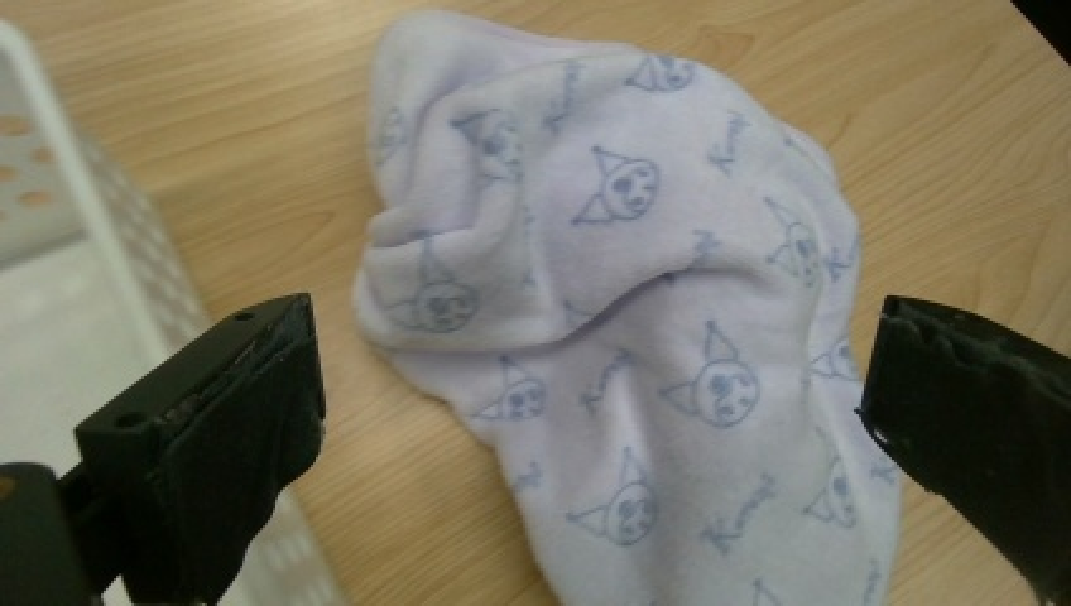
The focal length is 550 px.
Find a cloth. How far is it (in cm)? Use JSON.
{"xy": [604, 291], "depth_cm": 17.2}
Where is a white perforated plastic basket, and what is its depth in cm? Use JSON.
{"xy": [102, 311], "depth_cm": 20.2}
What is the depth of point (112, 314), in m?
0.202
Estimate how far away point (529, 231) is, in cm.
17.3
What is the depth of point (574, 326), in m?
0.182
